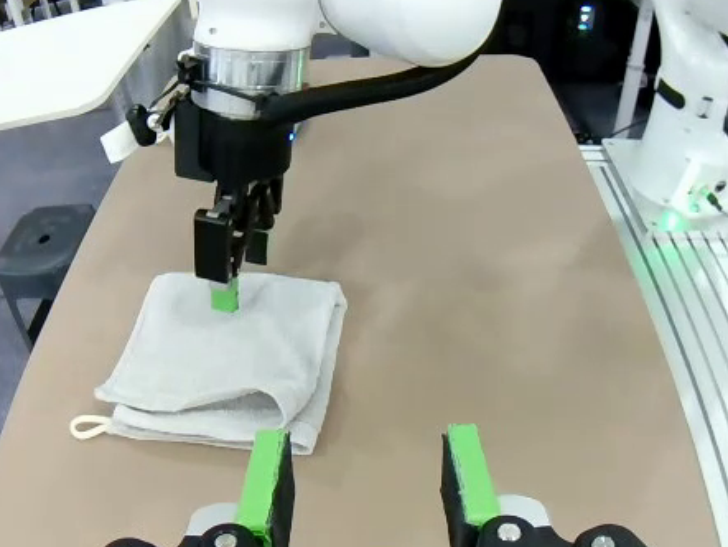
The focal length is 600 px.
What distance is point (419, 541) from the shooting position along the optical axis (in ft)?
1.273

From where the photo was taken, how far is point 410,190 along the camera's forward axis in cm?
66.9

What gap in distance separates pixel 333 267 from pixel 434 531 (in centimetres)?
28.1

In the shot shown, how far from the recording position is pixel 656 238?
0.799 meters

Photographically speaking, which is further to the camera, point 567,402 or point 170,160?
point 170,160

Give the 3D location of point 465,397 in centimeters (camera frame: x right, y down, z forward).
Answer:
(8.2, 10.0, 47.1)

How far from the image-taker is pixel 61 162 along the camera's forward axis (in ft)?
8.014

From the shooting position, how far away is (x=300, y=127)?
2.558 ft

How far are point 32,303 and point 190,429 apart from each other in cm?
143.2

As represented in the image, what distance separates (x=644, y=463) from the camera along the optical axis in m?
0.414

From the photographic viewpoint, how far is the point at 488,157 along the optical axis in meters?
0.709

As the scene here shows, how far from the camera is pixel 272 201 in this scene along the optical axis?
491mm

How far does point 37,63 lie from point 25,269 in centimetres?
50.6

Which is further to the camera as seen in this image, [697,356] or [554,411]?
[697,356]

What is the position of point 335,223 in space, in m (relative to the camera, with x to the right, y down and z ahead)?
(-0.031, -0.053, 0.633)

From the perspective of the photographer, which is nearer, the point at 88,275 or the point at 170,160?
the point at 88,275

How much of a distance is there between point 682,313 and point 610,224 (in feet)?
0.642
